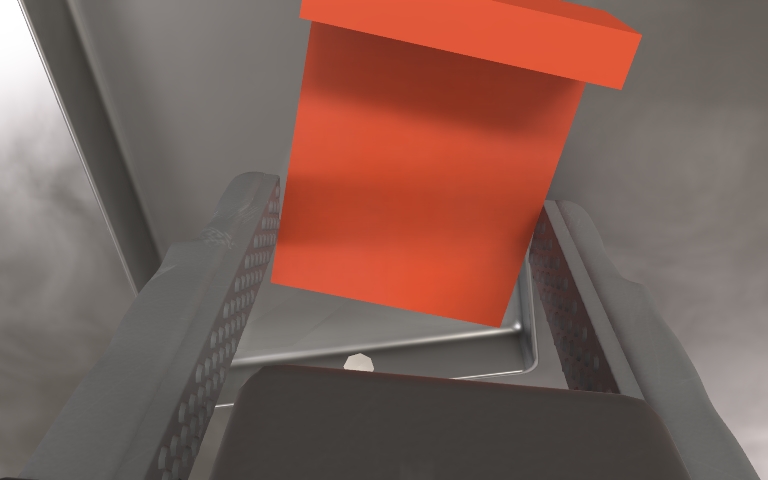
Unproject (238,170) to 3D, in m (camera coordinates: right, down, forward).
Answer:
(-0.067, -0.032, 0.317)

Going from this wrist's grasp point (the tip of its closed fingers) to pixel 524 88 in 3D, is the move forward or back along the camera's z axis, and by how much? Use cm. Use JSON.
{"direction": "back", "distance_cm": 2.0}

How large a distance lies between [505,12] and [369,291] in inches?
3.12

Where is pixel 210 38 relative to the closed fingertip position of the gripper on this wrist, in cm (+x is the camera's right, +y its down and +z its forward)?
(-7.9, -8.0, 12.2)

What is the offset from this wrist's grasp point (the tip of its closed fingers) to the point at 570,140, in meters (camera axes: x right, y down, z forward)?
(0.078, -0.039, 0.140)

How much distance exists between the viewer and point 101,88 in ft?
0.986

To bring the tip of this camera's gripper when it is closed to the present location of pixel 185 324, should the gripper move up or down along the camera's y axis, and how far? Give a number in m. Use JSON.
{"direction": "down", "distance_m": 0.019}

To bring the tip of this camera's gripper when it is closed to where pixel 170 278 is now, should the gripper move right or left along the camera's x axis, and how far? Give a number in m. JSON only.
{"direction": "left", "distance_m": 0.042}

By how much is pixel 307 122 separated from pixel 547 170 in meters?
0.056

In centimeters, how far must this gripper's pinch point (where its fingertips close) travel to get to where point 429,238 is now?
0.8

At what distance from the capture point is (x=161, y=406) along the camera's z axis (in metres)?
0.091

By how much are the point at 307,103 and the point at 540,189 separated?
0.187ft

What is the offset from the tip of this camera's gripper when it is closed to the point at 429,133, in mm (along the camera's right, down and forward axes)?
(5, -18, -14)

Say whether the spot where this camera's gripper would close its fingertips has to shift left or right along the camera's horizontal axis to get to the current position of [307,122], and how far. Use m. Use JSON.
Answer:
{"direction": "left", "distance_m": 0.023}

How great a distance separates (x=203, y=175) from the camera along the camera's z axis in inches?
12.57

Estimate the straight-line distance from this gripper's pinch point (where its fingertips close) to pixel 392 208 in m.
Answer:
0.007

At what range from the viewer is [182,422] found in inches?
3.71

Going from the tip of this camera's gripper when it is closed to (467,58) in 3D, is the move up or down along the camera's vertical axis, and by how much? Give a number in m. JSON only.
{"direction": "up", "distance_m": 0.033}

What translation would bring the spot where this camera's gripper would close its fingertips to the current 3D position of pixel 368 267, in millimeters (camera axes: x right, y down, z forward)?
(-10, 12, 2)

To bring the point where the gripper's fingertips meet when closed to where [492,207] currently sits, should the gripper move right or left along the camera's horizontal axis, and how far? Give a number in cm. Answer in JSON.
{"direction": "right", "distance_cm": 2.0}
